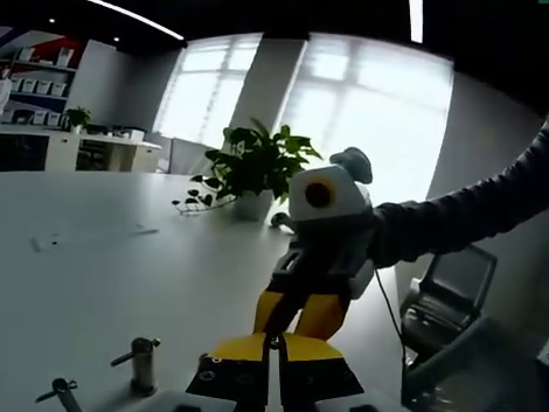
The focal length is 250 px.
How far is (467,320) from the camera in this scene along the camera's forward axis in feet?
3.529

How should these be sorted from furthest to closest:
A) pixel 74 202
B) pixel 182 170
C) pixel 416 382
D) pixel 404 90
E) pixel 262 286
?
pixel 404 90
pixel 182 170
pixel 74 202
pixel 262 286
pixel 416 382

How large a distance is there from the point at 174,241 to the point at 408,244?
45.8 centimetres

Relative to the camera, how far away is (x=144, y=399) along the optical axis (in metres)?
0.151

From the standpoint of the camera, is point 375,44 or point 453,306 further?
point 375,44

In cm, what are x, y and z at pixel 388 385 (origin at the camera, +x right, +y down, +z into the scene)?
(16.7, 25.2, 25.6)

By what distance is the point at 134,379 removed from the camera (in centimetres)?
15.6

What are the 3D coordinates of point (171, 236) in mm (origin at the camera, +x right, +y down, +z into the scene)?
(-238, 67, 533)

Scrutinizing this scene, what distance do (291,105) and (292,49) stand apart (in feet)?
2.607

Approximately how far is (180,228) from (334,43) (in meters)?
3.015

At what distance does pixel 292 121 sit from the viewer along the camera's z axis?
274.3cm

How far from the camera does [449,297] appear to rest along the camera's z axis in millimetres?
1152

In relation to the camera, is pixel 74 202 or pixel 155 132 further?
pixel 155 132

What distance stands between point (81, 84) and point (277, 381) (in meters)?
5.515

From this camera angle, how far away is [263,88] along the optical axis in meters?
2.801

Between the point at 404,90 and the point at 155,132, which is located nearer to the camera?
the point at 404,90

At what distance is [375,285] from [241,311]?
453 mm

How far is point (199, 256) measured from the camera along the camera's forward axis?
48.6cm

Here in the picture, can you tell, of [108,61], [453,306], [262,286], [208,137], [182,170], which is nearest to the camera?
[262,286]

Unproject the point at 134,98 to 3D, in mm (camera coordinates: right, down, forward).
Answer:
(-2824, -2273, 4155)

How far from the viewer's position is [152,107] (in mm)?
3893

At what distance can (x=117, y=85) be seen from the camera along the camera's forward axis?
404.6cm

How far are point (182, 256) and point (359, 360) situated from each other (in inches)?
14.77
